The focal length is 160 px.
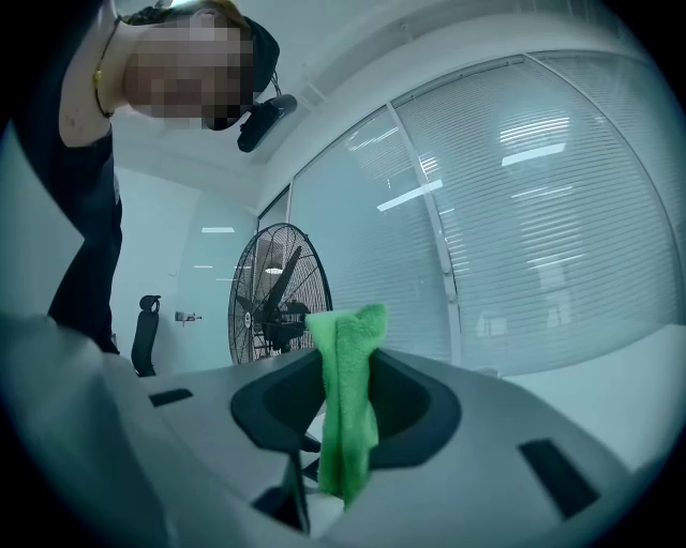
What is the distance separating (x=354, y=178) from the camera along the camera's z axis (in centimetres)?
90.3

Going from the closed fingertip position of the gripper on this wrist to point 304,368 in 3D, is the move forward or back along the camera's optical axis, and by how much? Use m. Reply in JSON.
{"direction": "back", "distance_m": 0.034}

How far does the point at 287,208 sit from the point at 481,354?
63.72 inches

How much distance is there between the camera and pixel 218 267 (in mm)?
1495

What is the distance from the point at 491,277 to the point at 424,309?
258mm

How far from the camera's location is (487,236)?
17.29 inches

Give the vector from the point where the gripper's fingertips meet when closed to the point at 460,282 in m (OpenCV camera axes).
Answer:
(0.390, -0.013, 0.378)

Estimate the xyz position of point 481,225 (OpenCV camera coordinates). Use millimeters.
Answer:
(463, -155, 454)

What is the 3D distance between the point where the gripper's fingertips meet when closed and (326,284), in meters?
0.294

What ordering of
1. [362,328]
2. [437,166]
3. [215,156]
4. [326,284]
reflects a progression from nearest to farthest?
[362,328] < [326,284] < [437,166] < [215,156]

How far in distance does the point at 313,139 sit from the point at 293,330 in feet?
5.652

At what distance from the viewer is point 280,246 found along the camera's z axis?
1.991 ft

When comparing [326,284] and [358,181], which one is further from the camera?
[358,181]

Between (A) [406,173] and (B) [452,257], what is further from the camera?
(A) [406,173]

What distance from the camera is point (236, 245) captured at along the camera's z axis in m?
1.723

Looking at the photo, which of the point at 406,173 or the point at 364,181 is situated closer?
the point at 406,173

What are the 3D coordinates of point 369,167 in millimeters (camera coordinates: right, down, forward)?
(125, -595, 839)

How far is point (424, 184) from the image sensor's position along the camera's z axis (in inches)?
24.00

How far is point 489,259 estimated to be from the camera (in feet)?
1.406

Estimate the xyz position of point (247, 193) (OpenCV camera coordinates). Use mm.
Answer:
(-1464, -1124, 2005)

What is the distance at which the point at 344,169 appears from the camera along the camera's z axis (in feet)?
3.183

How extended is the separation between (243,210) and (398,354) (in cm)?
247.2

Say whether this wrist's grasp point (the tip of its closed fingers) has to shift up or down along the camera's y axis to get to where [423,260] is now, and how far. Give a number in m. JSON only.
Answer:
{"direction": "up", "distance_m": 0.090}

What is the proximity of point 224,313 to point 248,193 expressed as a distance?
1694mm

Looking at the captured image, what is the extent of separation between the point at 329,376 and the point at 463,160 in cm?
82.4

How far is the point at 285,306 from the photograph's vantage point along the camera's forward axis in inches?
23.50

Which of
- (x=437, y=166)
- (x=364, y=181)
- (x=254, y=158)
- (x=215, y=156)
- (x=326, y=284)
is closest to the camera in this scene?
(x=326, y=284)
